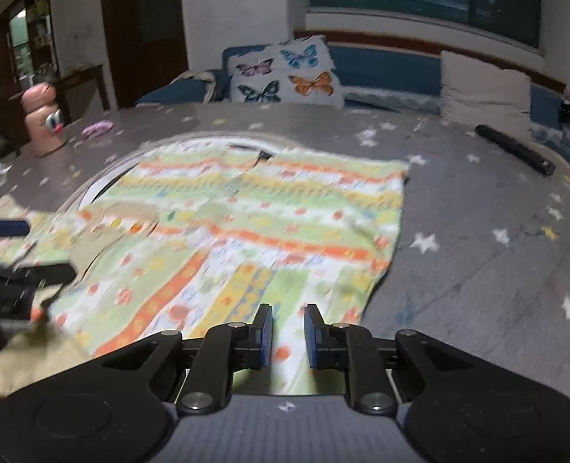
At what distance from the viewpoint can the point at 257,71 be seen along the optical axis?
1516 millimetres

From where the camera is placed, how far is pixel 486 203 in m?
0.27

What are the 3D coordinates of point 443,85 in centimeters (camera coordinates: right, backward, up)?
(89.8, -142.9, 83.8)

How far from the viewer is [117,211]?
0.928 feet

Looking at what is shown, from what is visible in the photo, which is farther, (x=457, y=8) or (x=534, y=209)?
(x=457, y=8)

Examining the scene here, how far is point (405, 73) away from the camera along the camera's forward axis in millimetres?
1505

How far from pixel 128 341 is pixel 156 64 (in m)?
2.67

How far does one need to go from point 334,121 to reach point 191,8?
6.643ft

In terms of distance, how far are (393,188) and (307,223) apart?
94mm

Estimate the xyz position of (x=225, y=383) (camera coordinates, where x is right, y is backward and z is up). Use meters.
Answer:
(-0.013, -0.062, -0.034)

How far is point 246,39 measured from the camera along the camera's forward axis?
1.78 meters

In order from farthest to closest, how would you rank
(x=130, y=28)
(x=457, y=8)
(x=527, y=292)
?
(x=130, y=28) → (x=457, y=8) → (x=527, y=292)

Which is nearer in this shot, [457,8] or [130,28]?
[457,8]

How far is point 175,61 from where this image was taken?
206.9 cm

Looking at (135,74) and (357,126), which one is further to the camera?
(135,74)

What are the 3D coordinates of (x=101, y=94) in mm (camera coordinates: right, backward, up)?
(-1728, -2292, 1297)

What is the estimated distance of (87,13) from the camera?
5.858ft

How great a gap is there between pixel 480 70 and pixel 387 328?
1770 millimetres

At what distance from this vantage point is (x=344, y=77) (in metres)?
1.62

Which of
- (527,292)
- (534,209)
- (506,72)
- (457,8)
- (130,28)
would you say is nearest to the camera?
(527,292)

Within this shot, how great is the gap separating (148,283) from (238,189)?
15.0 centimetres

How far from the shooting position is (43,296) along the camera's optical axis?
0.559 ft

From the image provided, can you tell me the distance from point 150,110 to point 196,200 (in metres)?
0.47
